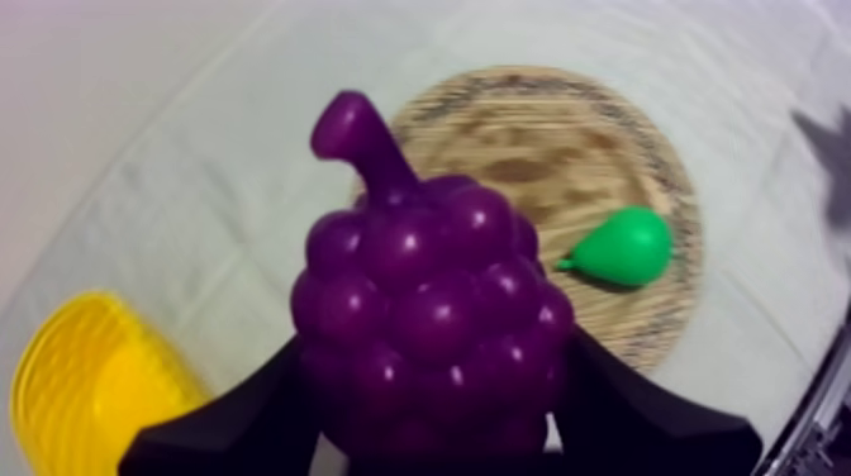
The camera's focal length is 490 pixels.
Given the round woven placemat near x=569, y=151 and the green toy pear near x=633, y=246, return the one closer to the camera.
The green toy pear.
